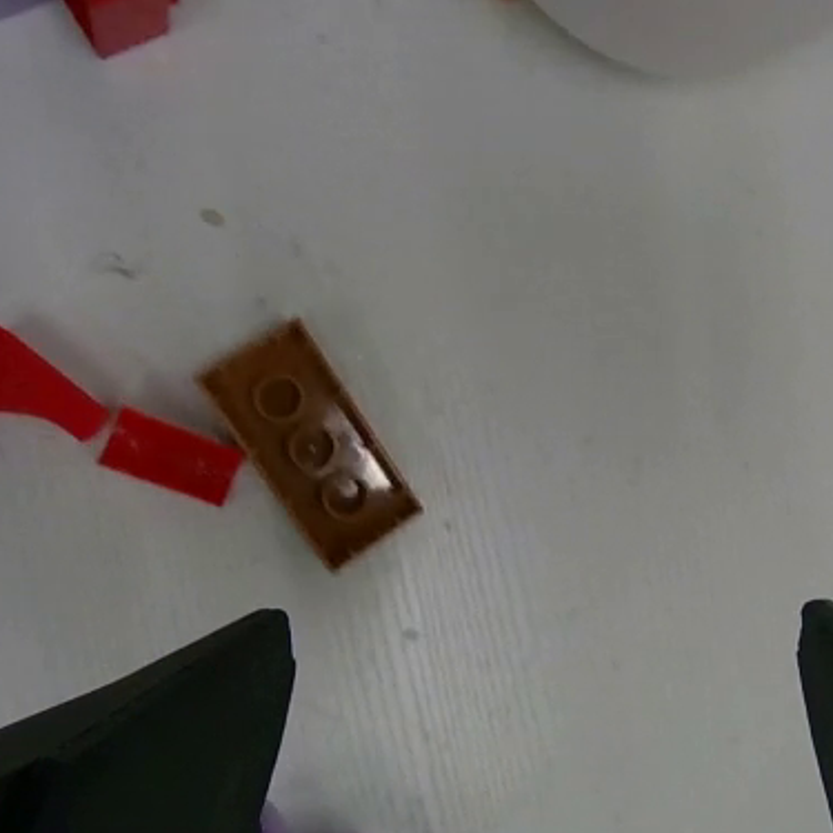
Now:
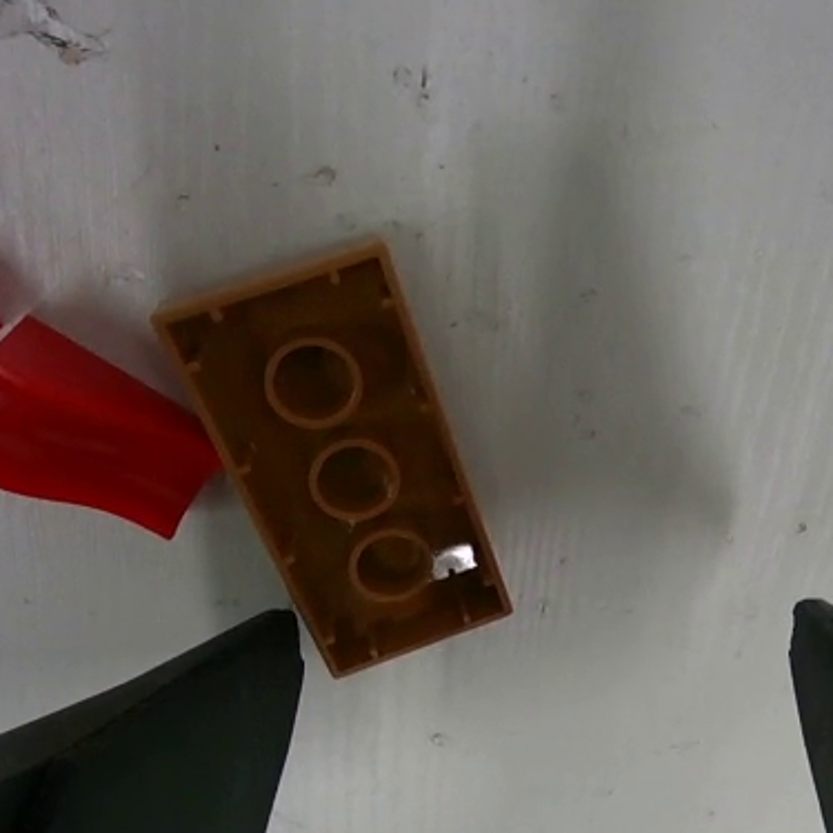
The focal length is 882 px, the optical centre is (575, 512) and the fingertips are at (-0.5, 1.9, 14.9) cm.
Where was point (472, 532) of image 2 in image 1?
[386, 465]
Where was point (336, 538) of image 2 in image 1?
[311, 486]
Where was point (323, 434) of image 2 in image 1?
[290, 425]
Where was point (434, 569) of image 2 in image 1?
[369, 494]
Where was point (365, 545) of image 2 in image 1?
[327, 488]
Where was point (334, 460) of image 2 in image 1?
[300, 440]
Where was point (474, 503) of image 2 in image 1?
[384, 448]
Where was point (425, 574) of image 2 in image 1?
[365, 499]
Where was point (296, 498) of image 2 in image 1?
[285, 465]
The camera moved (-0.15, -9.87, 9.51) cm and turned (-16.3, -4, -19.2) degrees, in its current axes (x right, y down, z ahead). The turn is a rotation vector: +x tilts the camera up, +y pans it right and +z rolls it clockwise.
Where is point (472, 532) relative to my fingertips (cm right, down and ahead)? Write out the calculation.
Same point in image 1: (386, 465)
Lens distortion: small
Without the rotation = (386, 465) rotated by (16.3, 4, 19.2) degrees = (509, 155)
Disparity in y = 155 - 532 = -377 px
Pixels from centre = 155 - 512 = -357 px
Depth = (focal length * move down - pixels from centre * move ahead) / disparity = (882 * (-9.87) - (-357) * 9.51) / (-377) = (-8705.34 - (-3395.07)) / (-377) = -5310.27 / (-377) = 14.1 cm
Right of the camera = (x - centre x) * depth / focal length = (472 - 575) * 14.1 / 882 = -1.6 cm
Down from the camera = (y - centre y) * depth / focal length = (532 - 512) * 14.1 / 882 = 0.3 cm
From the fingertips = (right, down, depth) - fingertips = (-1.6, 0.3, 14.1) - (-0.5, 1.9, 14.9) = (-1.1, -1.6, -0.8) cm
Between the fingers? maybe
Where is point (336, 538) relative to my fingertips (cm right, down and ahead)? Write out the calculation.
Same point in image 1: (311, 486)
Lens distortion: small
Without the rotation = (311, 486) rotated by (16.3, 4, 19.2) degrees = (429, 152)
Disparity in y = 152 - 538 = -386 px
Pixels from centre = 152 - 512 = -360 px
Depth = (focal length * move down - pixels from centre * move ahead) / disparity = (882 * (-9.87) - (-360) * 9.51) / (-386) = (-8705.34 - (-3423.6)) / (-386) = -5281.74 / (-386) = 13.7 cm
Right of the camera = (x - centre x) * depth / focal length = (336 - 575) * 13.7 / 882 = -3.7 cm
Down from the camera = (y - centre y) * depth / focal length = (538 - 512) * 13.7 / 882 = 0.4 cm
From the fingertips = (right, down, depth) - fingertips = (-3.7, 0.4, 13.7) - (-0.5, 1.9, 14.9) = (-3.2, -1.5, -1.2) cm
Between the fingers? no
